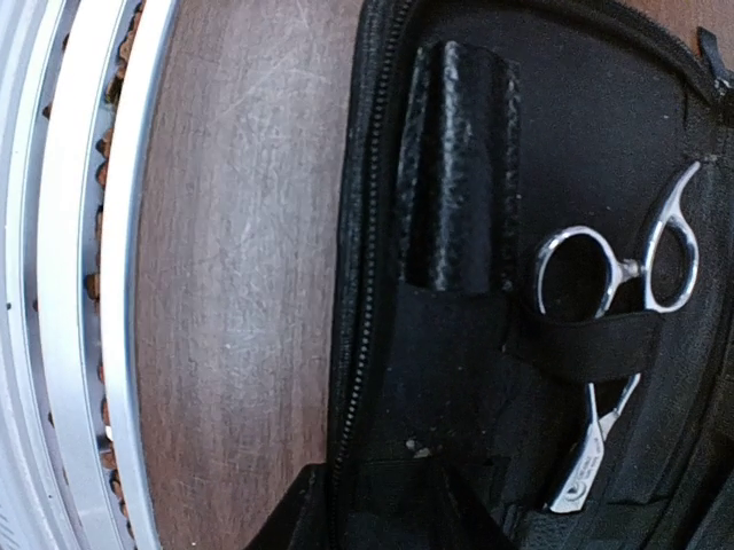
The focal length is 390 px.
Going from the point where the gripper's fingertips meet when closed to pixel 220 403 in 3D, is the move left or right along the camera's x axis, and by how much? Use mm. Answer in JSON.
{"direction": "left", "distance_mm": 45}

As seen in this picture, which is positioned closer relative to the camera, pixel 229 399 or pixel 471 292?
pixel 471 292

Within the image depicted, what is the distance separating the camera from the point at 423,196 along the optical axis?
81 millimetres

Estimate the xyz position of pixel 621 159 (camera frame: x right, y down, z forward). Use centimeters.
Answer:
(6.5, -3.0, 8.5)

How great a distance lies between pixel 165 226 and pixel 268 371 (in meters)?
0.05

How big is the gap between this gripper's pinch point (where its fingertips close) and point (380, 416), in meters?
0.02

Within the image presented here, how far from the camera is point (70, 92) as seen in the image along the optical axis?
8.6 centimetres

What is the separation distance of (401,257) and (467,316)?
0.85 inches

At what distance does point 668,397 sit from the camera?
0.09 meters

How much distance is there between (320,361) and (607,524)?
0.376 feet

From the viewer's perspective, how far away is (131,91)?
8.7 centimetres

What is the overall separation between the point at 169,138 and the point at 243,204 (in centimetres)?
2.9

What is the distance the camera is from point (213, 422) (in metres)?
0.10

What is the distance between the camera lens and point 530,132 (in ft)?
0.27

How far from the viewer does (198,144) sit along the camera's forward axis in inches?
3.54

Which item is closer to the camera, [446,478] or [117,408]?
[446,478]

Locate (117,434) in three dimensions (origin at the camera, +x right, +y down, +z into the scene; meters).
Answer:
(-0.086, 0.055, 0.104)

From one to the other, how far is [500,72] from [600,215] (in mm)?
43

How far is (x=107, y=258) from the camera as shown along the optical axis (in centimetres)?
9.5

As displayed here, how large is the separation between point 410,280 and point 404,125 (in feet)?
0.11

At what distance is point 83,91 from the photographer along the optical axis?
0.09m

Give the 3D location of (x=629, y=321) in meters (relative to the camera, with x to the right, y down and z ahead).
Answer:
(0.062, 0.012, 0.080)

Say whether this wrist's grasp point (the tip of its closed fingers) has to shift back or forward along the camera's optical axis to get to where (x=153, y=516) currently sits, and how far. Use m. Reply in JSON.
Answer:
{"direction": "forward", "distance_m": 0.018}

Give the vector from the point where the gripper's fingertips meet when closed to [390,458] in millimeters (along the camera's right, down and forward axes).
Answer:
(3, -6, 2)

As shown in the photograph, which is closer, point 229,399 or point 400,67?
point 400,67
